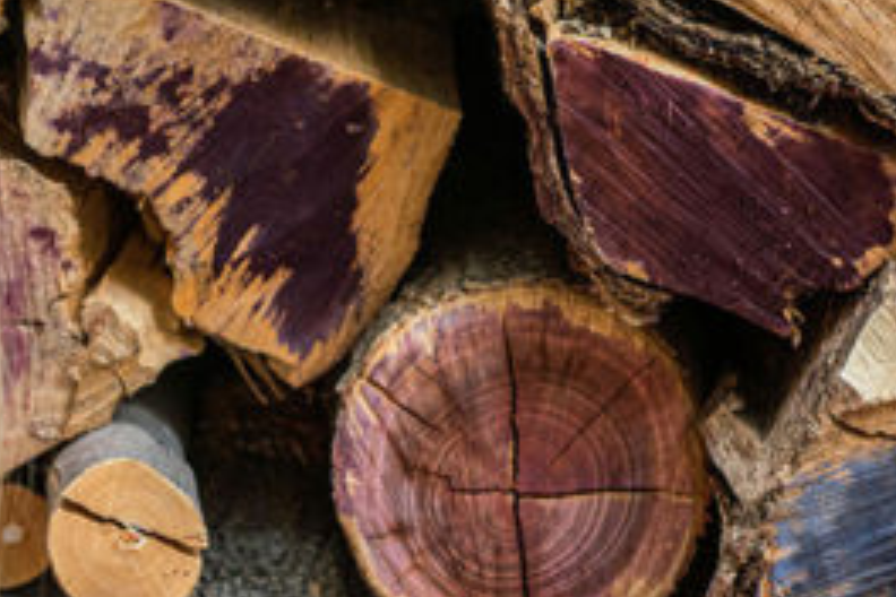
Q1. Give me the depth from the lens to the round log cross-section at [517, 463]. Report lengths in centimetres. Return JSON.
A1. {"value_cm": 95.6}

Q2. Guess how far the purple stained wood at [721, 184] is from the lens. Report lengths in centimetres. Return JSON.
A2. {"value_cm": 90.3}

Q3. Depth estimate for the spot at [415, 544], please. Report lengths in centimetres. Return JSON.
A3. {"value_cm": 96.1}

